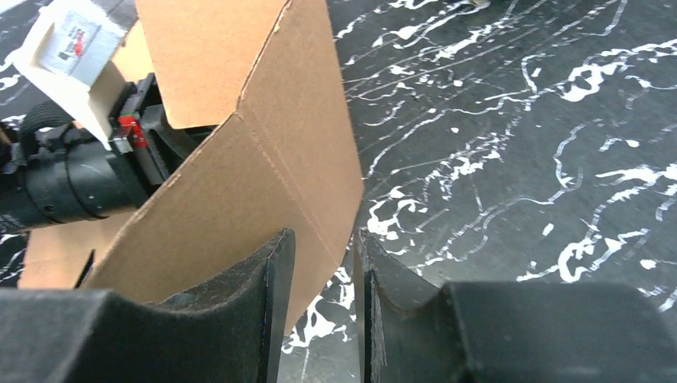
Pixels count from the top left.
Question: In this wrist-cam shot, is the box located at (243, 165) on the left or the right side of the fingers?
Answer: left

